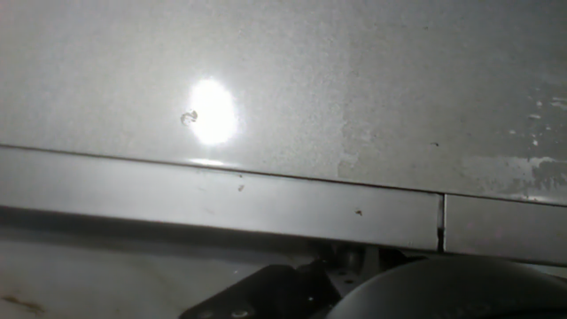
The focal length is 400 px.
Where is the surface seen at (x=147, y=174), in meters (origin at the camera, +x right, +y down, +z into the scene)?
(-0.056, 0.005, 0.159)

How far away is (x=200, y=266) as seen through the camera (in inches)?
16.23

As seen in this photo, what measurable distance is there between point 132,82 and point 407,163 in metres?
0.12

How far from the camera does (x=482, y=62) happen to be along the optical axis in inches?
6.69

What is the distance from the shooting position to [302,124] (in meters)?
0.16

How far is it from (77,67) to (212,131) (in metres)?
0.06

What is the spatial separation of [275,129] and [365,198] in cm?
4.6

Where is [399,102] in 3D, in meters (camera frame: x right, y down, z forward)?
(0.045, -0.024, 0.166)

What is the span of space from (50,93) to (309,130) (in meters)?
0.10

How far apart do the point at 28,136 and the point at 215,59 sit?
0.08 meters

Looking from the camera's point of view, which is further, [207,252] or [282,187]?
[207,252]

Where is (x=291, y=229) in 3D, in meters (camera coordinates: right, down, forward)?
(0.001, 0.027, 0.159)

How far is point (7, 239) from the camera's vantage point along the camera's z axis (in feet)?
1.33

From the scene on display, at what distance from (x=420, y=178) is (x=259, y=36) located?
0.09 metres

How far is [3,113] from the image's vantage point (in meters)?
0.16

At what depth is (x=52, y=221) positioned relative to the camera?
1.345 feet

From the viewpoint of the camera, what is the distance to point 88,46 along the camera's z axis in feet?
0.53

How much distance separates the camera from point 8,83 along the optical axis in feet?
0.52

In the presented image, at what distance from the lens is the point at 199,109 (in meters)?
0.16

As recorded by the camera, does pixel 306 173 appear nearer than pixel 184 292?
Yes

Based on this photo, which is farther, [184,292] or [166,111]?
[184,292]
